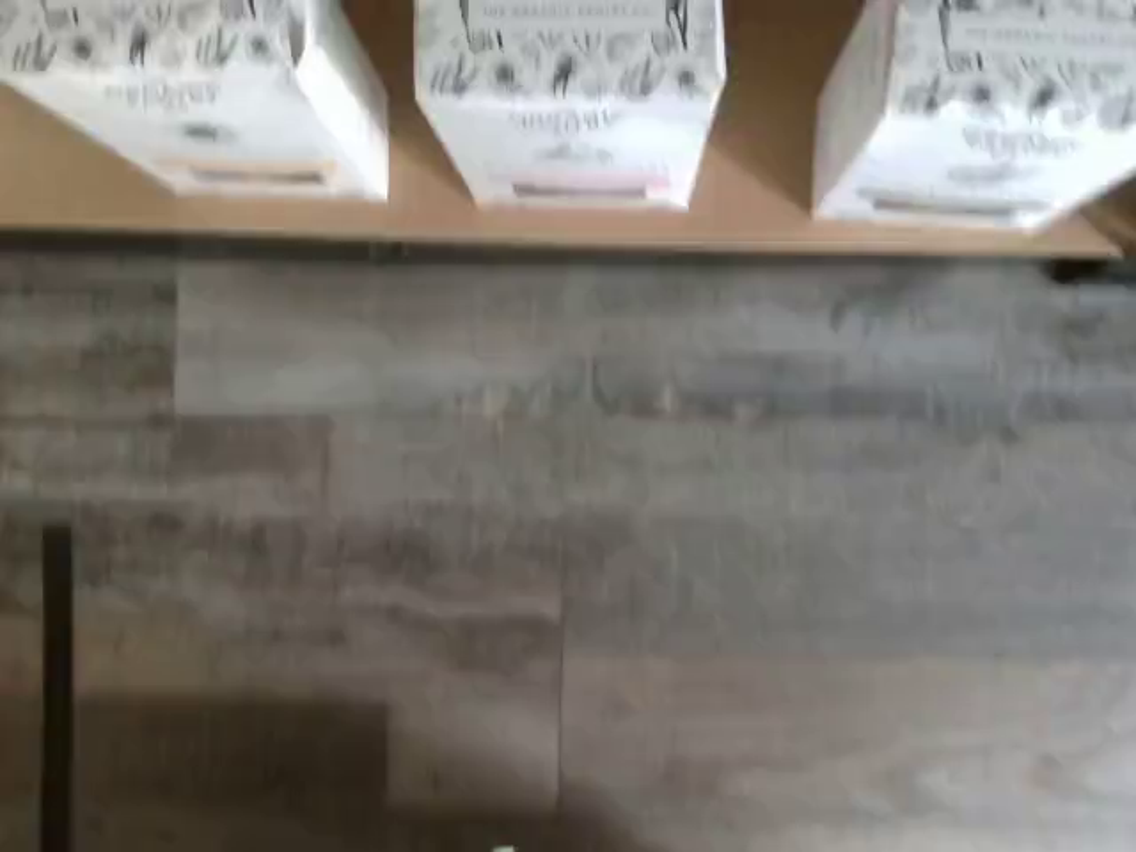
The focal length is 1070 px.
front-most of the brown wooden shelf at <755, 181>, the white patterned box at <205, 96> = white patterned box
